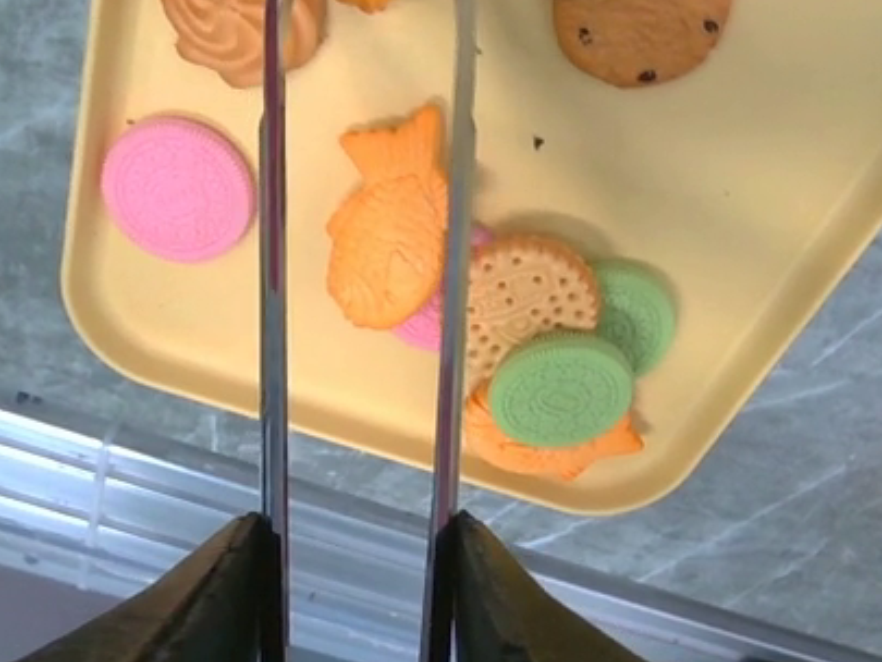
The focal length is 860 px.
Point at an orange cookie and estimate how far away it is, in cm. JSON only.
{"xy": [386, 229], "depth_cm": 24.0}
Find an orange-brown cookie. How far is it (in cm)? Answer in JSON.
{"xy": [643, 35], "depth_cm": 21.5}
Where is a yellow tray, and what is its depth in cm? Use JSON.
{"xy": [750, 175], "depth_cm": 24.3}
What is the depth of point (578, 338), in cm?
25.3
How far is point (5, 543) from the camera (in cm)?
36.8
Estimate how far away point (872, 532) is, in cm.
33.2
